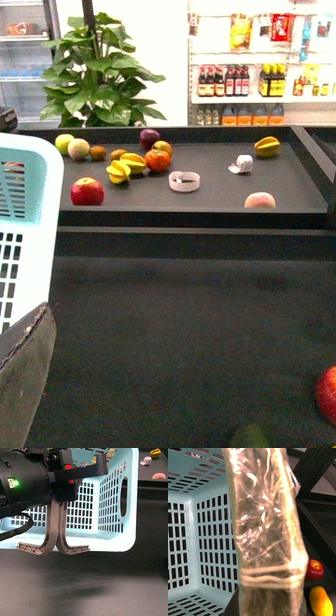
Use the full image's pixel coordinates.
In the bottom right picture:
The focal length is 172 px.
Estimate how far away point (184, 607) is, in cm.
29.5
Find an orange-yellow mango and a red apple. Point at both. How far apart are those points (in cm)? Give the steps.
Orange-yellow mango: pixel (321, 603), depth ≈ 58.4 cm
Red apple: pixel (314, 570), depth ≈ 65.2 cm
Gap across the image ≈ 10.4 cm
Depth gap = 65.2 - 58.4 = 6.8 cm
Straight-line distance = √(gap across the image² + depth gap²) = √(10.4² + 6.8²) = 12.4 cm
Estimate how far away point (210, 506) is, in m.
0.31
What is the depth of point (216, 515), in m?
0.29
